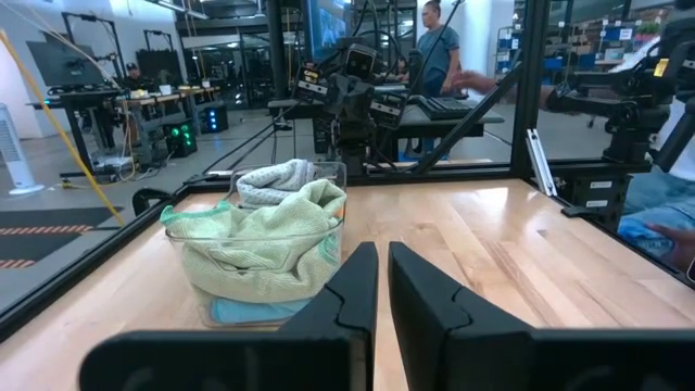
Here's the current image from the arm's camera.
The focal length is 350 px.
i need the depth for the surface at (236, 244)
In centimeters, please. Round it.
31
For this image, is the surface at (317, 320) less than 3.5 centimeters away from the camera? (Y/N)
N.
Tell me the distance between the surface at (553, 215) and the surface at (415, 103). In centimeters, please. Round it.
87
